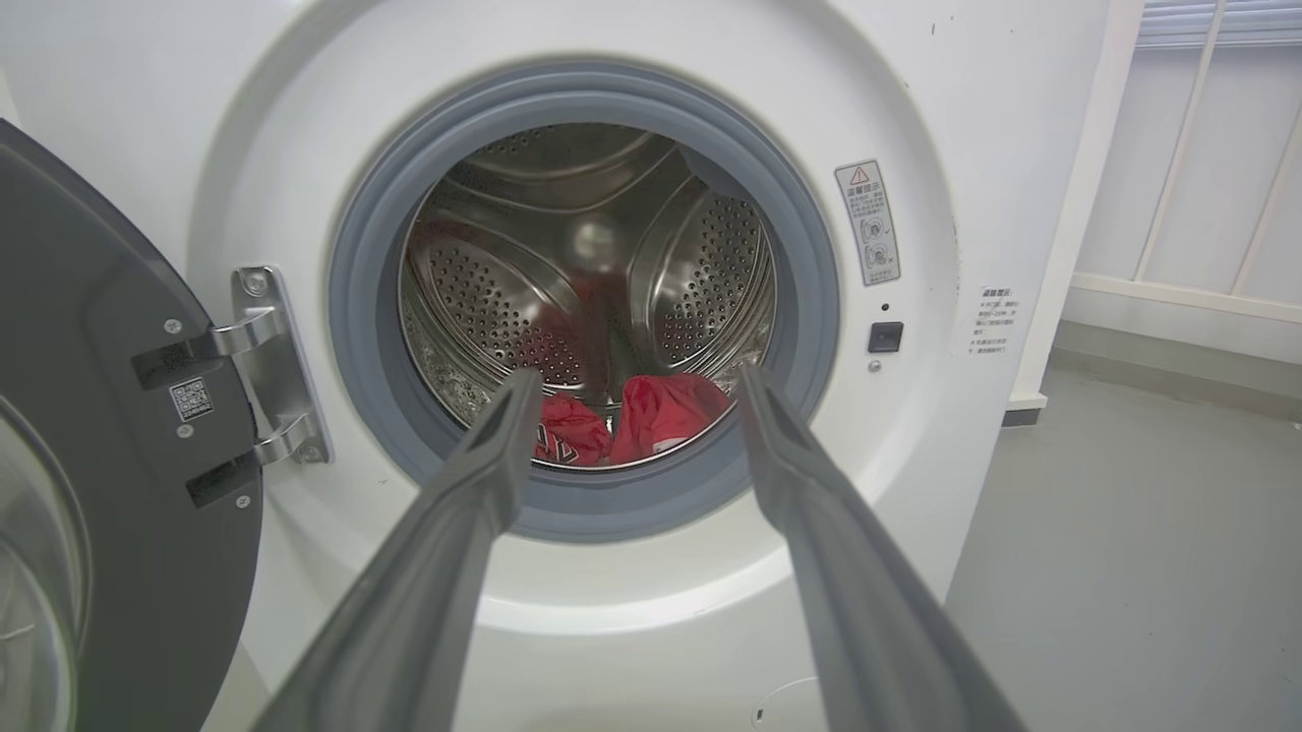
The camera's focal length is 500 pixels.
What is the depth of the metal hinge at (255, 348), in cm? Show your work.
Real size: about 12.3 cm
Edge pixels: (233, 272), (287, 456)
Size in pixels = sqrt((287 - 233)^2 + (456 - 272)^2) = 192 px
Distance = focal length * real size / size in pixels = 500 * 12.3 / 192 = 32.0 cm
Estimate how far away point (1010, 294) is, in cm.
32.9
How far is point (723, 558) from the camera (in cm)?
42.8
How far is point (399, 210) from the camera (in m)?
0.299
